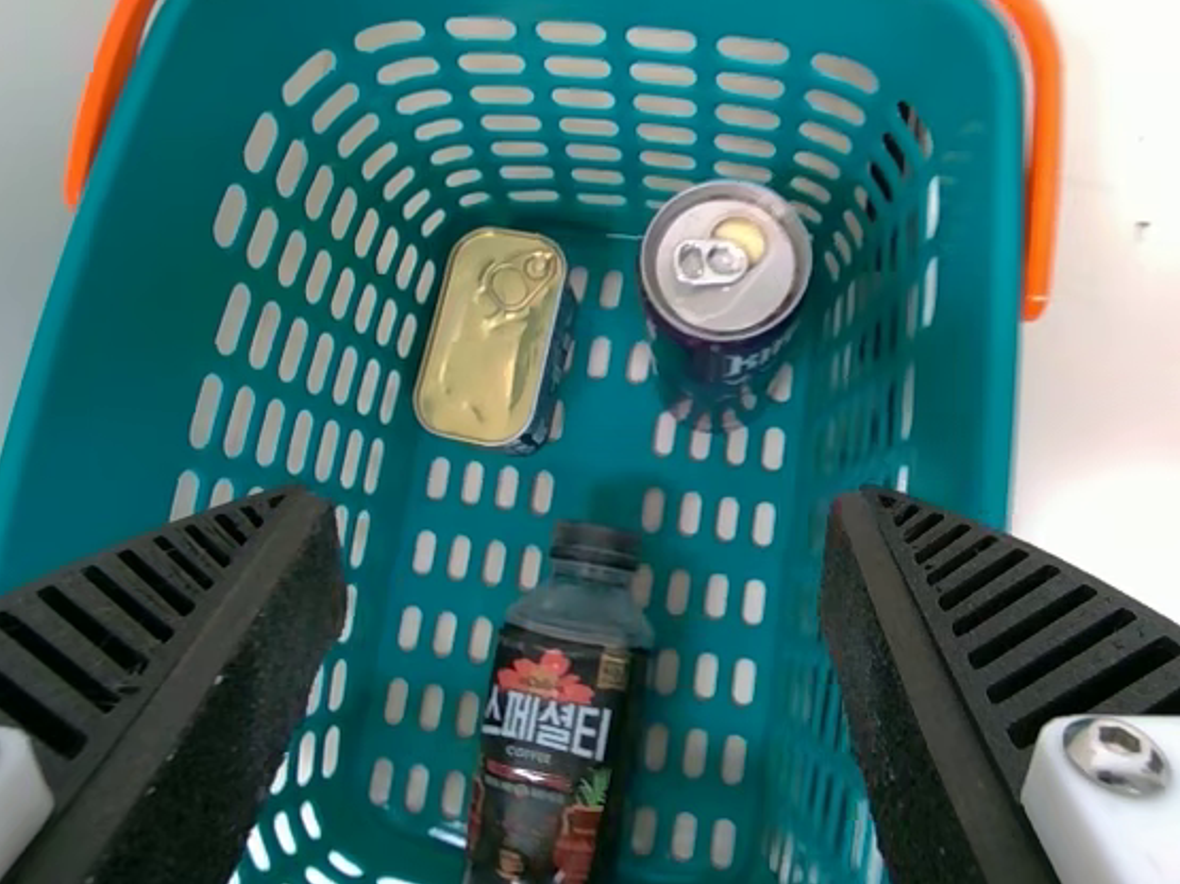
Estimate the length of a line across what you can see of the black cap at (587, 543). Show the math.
Physical span ≈ 3.7 cm
Opposite edges: (554, 537), (637, 552)
Apparent span = √((637 - 554)² + (552 - 537)²) = 84 px
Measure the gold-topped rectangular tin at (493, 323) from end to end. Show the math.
Physical span ≈ 10.2 cm
Opposite edges: (465, 441), (517, 230)
Apparent span = √((517 - 465)² + (441 - 230)²) = 217 px
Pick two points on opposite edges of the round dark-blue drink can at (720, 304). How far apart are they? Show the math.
Physical span ≈ 5.0 cm
Opposite edges: (645, 304), (802, 304)
Apparent span = 802 - 645 = 157 px
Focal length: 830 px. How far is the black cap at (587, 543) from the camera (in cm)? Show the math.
Depth = focal length · physical span / apparent span = 830 · 3.7 / 84 = 36.6 cm
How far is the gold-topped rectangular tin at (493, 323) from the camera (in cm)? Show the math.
Depth = focal length · physical span / apparent span = 830 · 10.2 / 217 = 39.0 cm
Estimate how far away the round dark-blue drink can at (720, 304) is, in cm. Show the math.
Depth = focal length · physical span / apparent span = 830 · 5.0 / 157 = 26.4 cm
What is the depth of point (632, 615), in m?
0.35
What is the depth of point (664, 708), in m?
0.39
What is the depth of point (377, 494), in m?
0.39
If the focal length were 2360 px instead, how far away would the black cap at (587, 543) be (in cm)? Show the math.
Depth = focal length · physical span / apparent span = 2360 · 3.7 / 84 = 104.0 cm
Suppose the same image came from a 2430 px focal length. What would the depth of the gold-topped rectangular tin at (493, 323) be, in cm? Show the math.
Depth = focal length · physical span / apparent span = 2430 · 10.2 / 217 = 114.2 cm
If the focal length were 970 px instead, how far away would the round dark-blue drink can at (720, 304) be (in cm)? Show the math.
Depth = focal length · physical span / apparent span = 970 · 5.0 / 157 = 30.9 cm
